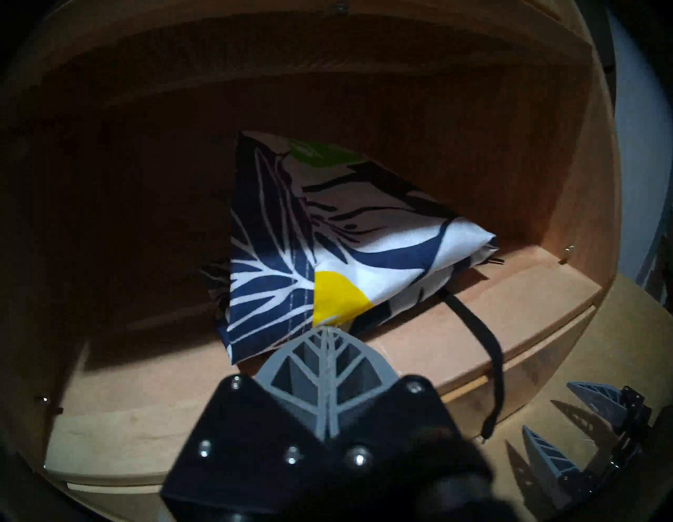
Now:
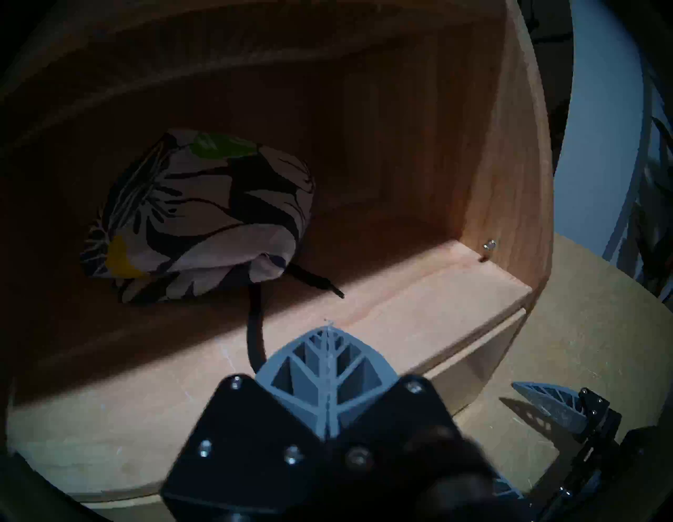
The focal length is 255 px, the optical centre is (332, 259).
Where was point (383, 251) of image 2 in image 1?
hidden
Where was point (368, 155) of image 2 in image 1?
[448, 165]
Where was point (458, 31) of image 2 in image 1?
[552, 70]
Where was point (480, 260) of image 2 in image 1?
[559, 263]
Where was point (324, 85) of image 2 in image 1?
[404, 98]
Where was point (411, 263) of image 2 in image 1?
[503, 261]
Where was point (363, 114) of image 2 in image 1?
[447, 128]
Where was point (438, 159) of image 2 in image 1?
[526, 172]
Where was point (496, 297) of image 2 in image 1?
[577, 293]
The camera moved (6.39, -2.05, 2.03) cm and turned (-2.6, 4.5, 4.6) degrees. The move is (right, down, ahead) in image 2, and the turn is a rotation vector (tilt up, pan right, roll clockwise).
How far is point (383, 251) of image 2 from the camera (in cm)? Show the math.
Same point in image 1: hidden, so can't triangulate
Depth ≈ 19.8 cm
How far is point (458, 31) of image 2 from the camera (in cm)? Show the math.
Same point in image 1: (552, 70)
Lens distortion: too large to triangulate
Depth ≈ 12.9 cm
